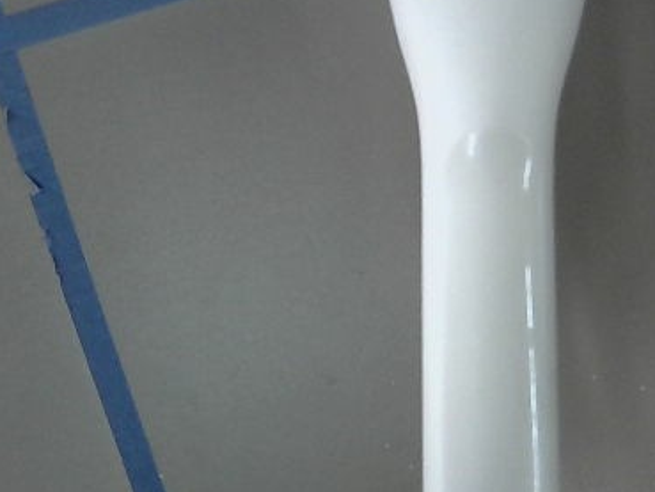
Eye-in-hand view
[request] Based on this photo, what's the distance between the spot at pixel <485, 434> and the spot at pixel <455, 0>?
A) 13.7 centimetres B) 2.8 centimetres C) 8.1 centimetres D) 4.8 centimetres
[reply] C) 8.1 centimetres
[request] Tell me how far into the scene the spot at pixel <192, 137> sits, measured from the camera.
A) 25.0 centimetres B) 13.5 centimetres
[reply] A) 25.0 centimetres
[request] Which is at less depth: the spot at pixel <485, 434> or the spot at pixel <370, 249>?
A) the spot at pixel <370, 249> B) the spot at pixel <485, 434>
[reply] B) the spot at pixel <485, 434>
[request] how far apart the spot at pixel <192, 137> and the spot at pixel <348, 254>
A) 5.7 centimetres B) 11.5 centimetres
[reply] A) 5.7 centimetres
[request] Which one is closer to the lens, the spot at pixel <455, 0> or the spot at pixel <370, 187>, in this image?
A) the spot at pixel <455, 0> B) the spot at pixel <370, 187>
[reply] A) the spot at pixel <455, 0>
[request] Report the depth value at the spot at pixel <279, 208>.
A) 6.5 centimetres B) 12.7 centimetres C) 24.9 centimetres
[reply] C) 24.9 centimetres
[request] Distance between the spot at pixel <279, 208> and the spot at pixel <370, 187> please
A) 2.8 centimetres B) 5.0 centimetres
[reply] A) 2.8 centimetres
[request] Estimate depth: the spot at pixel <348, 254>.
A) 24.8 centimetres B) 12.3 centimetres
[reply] A) 24.8 centimetres
